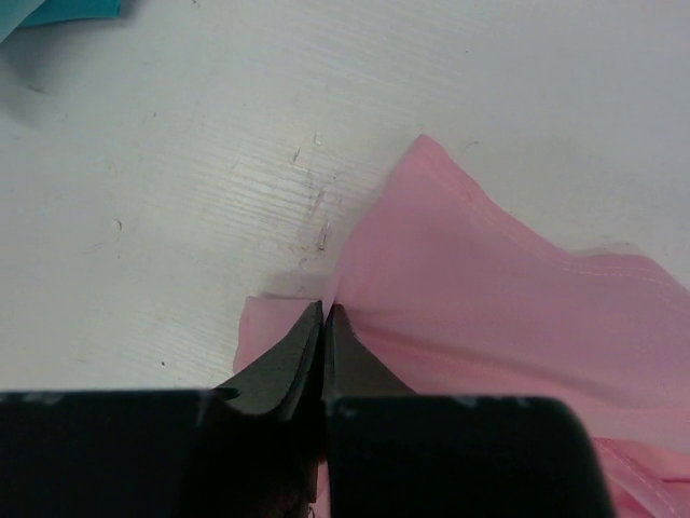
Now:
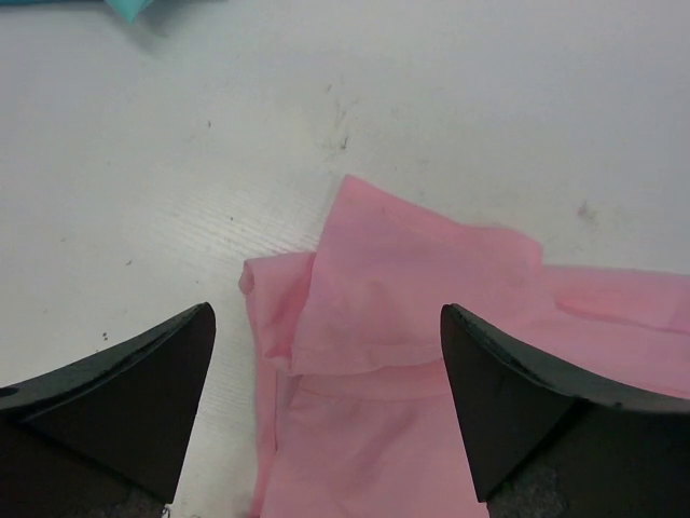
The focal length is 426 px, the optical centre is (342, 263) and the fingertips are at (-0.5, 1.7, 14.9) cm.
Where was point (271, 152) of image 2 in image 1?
[213, 263]
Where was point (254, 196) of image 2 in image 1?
[193, 330]
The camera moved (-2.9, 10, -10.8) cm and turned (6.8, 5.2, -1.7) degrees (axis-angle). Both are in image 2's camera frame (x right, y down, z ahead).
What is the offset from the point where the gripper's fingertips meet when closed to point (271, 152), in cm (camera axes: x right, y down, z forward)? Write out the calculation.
In image 1: (213, 263)
Lens distortion: small
With the camera's turn undone = (213, 263) rotated by (-6.8, -5.2, 1.7) degrees = (168, 310)
Parallax in y = 310 - 152 = 158 px
Pixels from centre = 310 - 263 = 47 px
Depth = (focal length · move down - pixels from centre · move ahead) / parallax = (426 · 10 - 47 · (-10.8)) / 158 = (4260 - (-507.6)) / 158 = 4767.6 / 158 = 30.2 cm
Right of the camera = (x - centre x) · depth / focal length = (271 - 342) · 30.2 / 426 = -5.0 cm
Down from the camera = (y - centre y) · depth / focal length = (152 - 263) · 30.2 / 426 = -7.9 cm
From the fingertips = (right, down, depth) - fingertips = (-5.0, -7.9, 30.2) - (-0.5, 1.7, 14.9) = (-4.5, -9.6, 15.3) cm
Between the fingers? no
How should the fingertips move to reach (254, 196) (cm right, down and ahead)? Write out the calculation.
In image 1: (193, 330)
Lens distortion: small
With the camera's turn undone = (193, 330) rotated by (-6.8, -5.2, 1.7) degrees = (141, 381)
Parallax in y = 381 - 196 = 185 px
Pixels from centre = 381 - 263 = 118 px
Depth = (focal length · move down - pixels from centre · move ahead) / parallax = (426 · 10 - 118 · (-10.8)) / 185 = (4260 - (-1274.4)) / 185 = 5534.4 / 185 = 29.9 cm
Right of the camera = (x - centre x) · depth / focal length = (254 - 342) · 29.9 / 426 = -6.2 cm
Down from the camera = (y - centre y) · depth / focal length = (196 - 263) · 29.9 / 426 = -4.7 cm
From the fingertips = (right, down, depth) - fingertips = (-6.2, -4.7, 29.9) - (-0.5, 1.7, 14.9) = (-5.7, -6.4, 15.0) cm
Between the fingers? no
